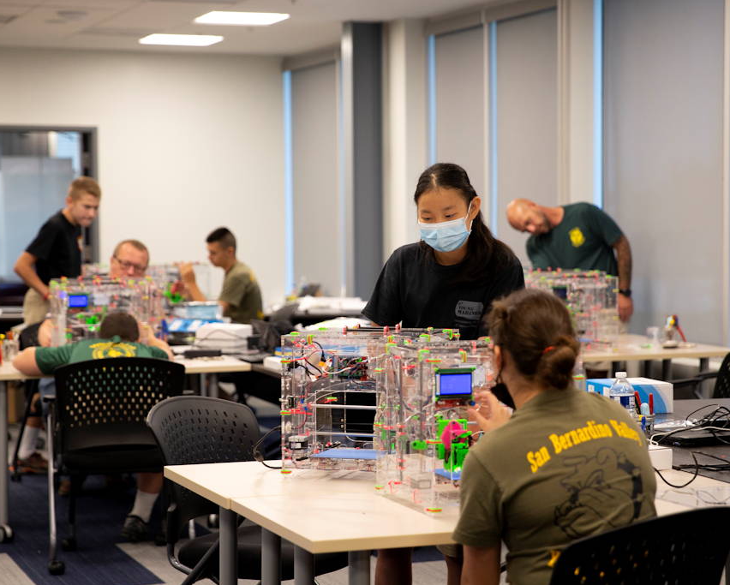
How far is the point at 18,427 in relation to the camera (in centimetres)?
777

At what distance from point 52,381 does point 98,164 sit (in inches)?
211

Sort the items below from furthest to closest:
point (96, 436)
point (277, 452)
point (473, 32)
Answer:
point (473, 32), point (277, 452), point (96, 436)

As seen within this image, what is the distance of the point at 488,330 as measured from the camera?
2.29m

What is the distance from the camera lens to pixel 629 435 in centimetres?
221

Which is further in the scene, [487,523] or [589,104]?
[589,104]

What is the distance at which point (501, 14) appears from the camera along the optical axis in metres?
8.16

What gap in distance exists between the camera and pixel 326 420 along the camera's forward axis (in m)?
2.94

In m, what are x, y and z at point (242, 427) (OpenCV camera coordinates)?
(-0.37, 0.41, 3.45)

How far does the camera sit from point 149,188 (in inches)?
412

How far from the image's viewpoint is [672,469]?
2.91m

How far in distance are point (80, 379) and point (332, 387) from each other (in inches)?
76.7

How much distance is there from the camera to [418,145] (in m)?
9.04

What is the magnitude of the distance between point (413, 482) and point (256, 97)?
8732 millimetres

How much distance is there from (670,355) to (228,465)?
3338 millimetres

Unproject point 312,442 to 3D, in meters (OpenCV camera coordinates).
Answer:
(-0.14, 0.39, 2.94)

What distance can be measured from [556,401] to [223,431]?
1.50 meters

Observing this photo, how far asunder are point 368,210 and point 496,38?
69.4 inches

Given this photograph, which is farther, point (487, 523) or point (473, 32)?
point (473, 32)

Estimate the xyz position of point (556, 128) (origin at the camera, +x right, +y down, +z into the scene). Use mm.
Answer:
(1306, -1116, 7707)

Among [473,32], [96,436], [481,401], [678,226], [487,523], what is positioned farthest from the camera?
[473,32]

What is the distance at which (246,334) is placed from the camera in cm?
594

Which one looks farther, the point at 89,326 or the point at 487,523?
the point at 89,326
